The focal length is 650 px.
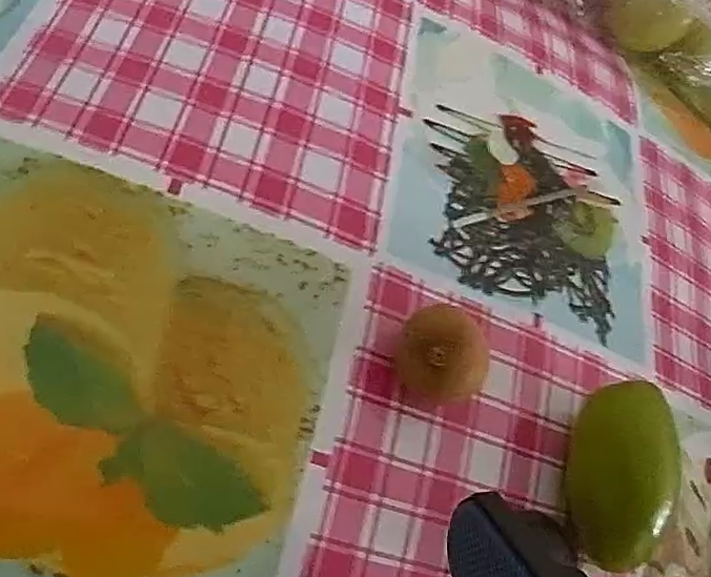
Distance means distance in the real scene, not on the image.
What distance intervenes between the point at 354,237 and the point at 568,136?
0.121 metres

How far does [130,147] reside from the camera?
0.169m

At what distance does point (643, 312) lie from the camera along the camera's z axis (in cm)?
23.3

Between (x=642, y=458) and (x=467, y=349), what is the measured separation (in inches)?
2.46

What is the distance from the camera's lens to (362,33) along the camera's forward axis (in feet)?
0.744

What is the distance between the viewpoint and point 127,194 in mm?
163

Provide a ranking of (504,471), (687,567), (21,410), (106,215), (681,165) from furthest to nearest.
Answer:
1. (681,165)
2. (687,567)
3. (504,471)
4. (106,215)
5. (21,410)

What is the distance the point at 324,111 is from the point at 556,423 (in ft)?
0.402

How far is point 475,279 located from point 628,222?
0.093 meters

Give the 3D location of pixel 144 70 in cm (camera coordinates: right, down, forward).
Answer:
(-6.2, -6.7, 18.2)

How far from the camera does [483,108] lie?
237 millimetres

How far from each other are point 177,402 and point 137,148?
73mm

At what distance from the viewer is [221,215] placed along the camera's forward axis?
6.79 inches

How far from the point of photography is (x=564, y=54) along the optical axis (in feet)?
0.912

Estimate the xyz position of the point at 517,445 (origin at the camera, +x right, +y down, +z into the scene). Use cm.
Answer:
(5.0, 4.5, 18.6)

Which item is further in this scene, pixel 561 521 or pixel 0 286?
pixel 561 521

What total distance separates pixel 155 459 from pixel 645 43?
308 mm

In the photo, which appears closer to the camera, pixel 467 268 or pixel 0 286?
pixel 0 286

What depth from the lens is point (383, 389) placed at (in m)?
0.174

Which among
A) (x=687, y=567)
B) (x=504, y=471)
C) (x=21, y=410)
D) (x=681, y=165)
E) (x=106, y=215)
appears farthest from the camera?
(x=681, y=165)

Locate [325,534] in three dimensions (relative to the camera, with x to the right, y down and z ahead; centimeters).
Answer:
(-0.5, 6.0, 15.2)

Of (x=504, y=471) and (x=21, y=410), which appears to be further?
(x=504, y=471)

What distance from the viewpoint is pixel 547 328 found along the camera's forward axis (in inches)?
8.16
